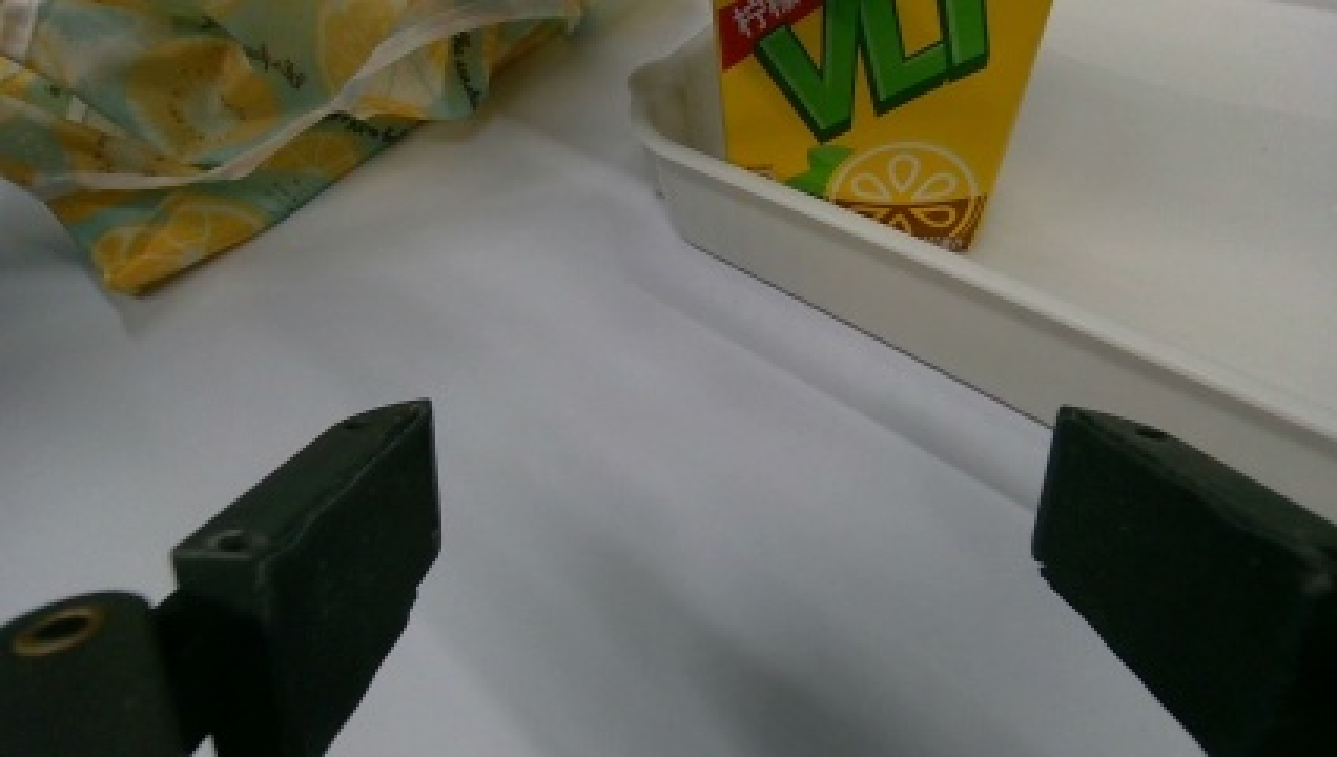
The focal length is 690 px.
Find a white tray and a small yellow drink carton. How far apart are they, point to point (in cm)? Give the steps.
White tray: pixel (1133, 301), depth ≈ 16.6 cm
Small yellow drink carton: pixel (871, 86), depth ≈ 14.9 cm
Offset across the image ≈ 8.3 cm
Depth offset = 16.6 - 14.9 = 1.7 cm
Total distance = sqrt(offset across the image^2 + depth offset^2) = sqrt(8.3^2 + 1.7^2) = 8.5 cm
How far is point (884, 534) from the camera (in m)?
0.145
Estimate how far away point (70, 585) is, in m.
0.173
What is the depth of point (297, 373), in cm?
19.9
